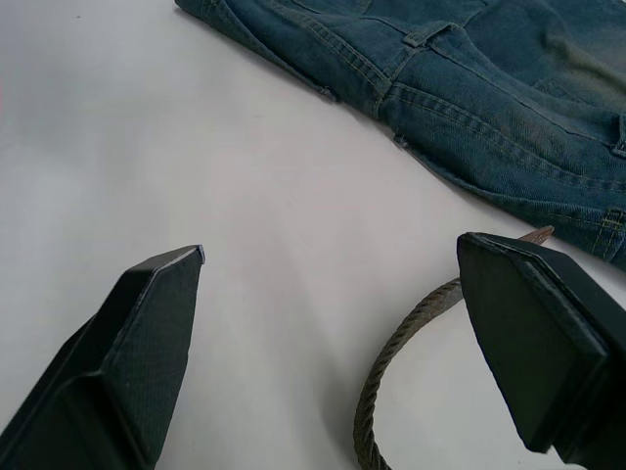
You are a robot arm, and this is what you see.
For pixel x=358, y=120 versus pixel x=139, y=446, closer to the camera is pixel x=139, y=446.
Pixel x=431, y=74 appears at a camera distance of 23.6 cm.
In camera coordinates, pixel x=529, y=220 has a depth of 22.1 cm.
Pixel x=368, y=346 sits 15.4 cm from the camera.
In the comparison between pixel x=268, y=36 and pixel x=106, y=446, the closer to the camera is pixel x=106, y=446.
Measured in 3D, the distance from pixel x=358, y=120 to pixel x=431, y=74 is 5.3 cm.
